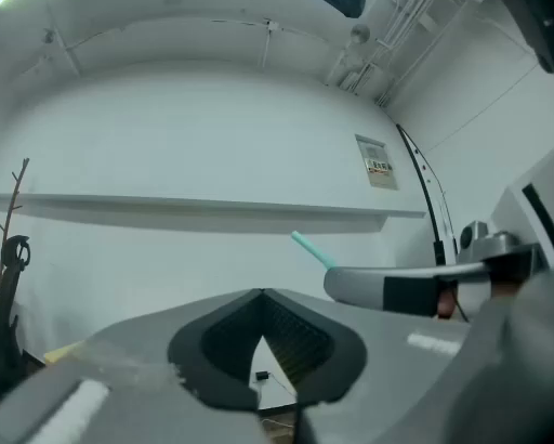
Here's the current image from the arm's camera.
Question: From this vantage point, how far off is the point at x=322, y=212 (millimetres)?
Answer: That's 1190 mm.

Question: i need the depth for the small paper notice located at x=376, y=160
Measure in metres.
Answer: Estimated at 1.343 m.

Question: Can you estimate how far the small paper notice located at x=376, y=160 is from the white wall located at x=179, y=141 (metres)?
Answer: Close to 1.616 m.

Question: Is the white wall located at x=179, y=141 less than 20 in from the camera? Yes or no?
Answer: no

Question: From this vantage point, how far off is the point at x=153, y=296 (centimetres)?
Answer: Close to 74.9 cm.

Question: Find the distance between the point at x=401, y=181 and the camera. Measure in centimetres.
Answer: I'd estimate 136.5 cm.

